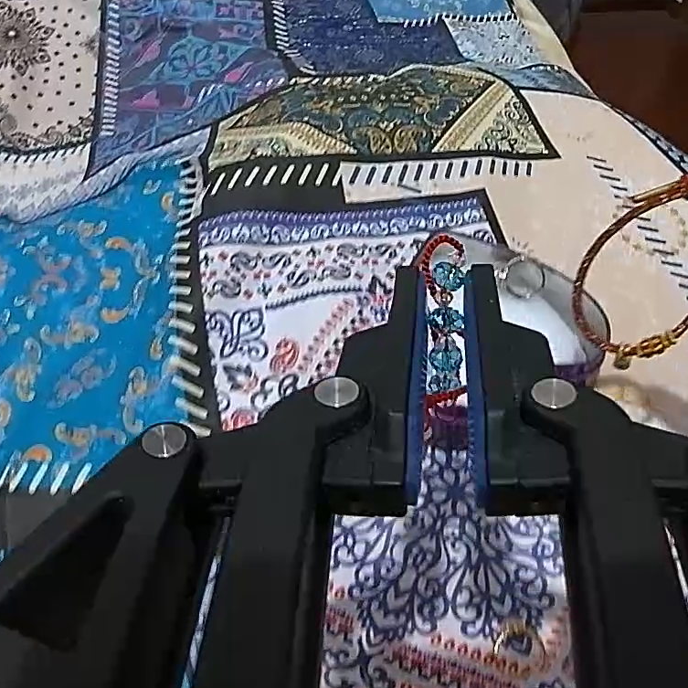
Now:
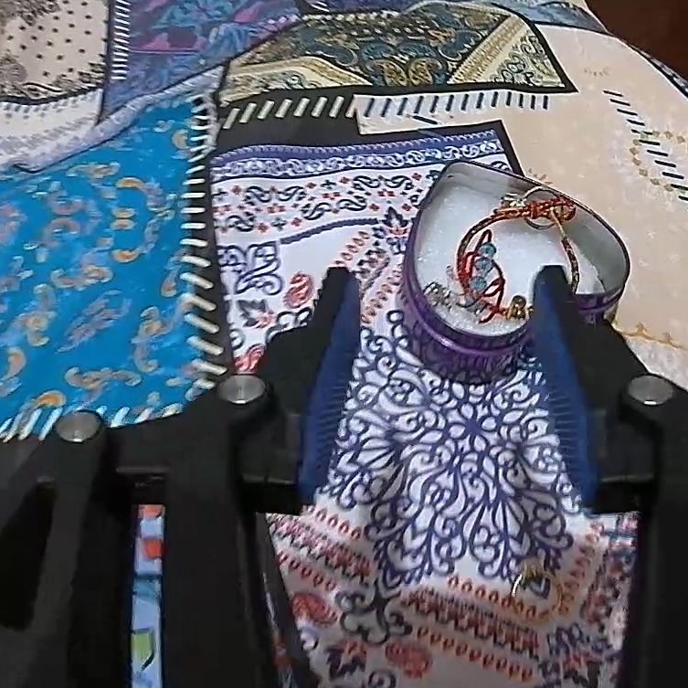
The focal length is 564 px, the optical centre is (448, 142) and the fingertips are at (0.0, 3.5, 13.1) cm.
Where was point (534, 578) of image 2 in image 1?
[516, 636]
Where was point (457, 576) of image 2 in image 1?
[439, 634]
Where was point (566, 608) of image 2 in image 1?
[548, 665]
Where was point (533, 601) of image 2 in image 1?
[515, 658]
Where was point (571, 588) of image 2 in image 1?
[553, 646]
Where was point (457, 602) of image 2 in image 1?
[440, 659]
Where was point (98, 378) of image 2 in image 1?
[85, 435]
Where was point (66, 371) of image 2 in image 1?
[54, 426]
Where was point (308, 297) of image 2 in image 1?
[293, 363]
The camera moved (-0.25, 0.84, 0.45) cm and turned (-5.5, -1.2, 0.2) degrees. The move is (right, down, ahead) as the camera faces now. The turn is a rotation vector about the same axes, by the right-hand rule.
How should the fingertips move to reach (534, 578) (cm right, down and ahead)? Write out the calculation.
Same point in image 1: (516, 636)
Lens distortion: too large to triangulate
Estimated depth ≈ 15.5 cm
Right of the camera ≈ 3.1 cm
Down from the camera ≈ 15.6 cm
From the fingertips = (right, down, depth) - fingertips = (3.1, 15.6, 15.5) - (0.0, 3.5, 13.1) = (3.1, 12.1, 2.4) cm
Between the fingers? no
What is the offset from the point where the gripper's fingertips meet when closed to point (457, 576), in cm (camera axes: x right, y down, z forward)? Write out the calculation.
Same point in image 1: (439, 634)
Lens distortion: too large to triangulate
Estimated depth ≈ 15.5 cm
Right of the camera ≈ 0.3 cm
Down from the camera ≈ 15.3 cm
From the fingertips = (right, down, depth) - fingertips = (0.3, 15.3, 15.5) - (0.0, 3.5, 13.1) = (0.3, 11.8, 2.4) cm
Between the fingers? no
